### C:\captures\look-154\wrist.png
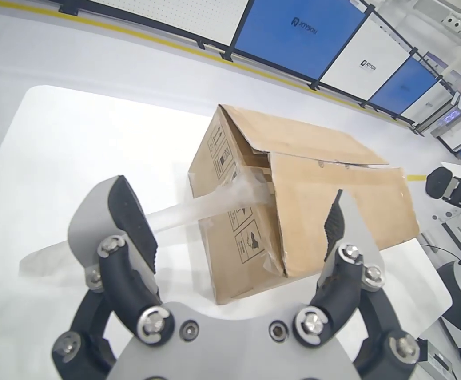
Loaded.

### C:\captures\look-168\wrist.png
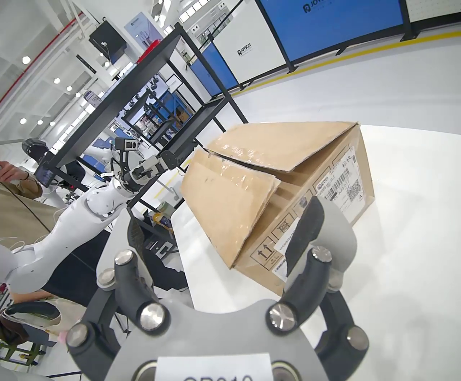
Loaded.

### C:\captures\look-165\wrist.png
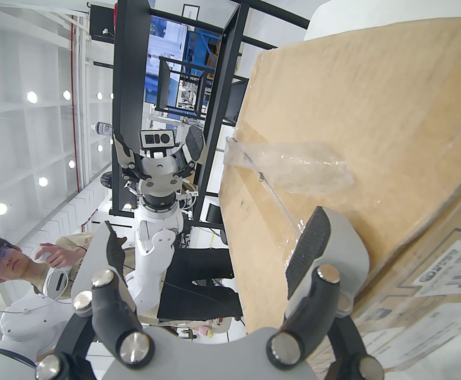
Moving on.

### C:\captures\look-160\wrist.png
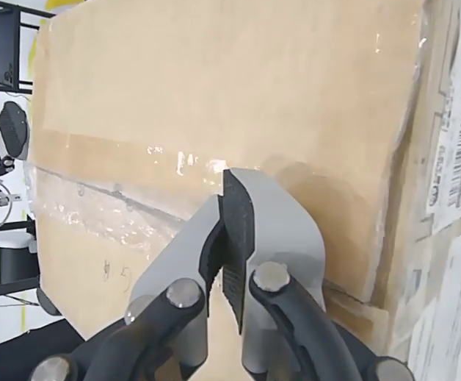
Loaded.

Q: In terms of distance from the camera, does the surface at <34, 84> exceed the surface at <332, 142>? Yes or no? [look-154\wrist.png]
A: yes
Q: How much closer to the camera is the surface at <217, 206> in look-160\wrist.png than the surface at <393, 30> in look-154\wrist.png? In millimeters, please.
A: 2300 mm
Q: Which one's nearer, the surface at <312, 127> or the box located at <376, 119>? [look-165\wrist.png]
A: the box located at <376, 119>
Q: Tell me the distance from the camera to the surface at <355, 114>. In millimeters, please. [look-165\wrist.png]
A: 106 mm
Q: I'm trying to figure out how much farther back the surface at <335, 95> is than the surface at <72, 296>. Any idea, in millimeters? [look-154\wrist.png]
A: 2924 mm
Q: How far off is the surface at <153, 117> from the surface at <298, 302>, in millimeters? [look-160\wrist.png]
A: 124 mm
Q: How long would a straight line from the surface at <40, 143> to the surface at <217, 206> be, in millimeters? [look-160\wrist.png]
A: 243 mm
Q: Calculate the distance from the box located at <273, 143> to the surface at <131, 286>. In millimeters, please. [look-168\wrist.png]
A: 267 mm
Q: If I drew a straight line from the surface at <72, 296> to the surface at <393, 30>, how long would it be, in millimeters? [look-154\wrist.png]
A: 3797 mm
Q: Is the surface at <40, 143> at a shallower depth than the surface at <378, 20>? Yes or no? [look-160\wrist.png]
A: no
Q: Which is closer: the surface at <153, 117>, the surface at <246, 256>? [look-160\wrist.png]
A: the surface at <246, 256>
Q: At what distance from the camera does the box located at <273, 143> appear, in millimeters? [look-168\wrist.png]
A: 281 mm
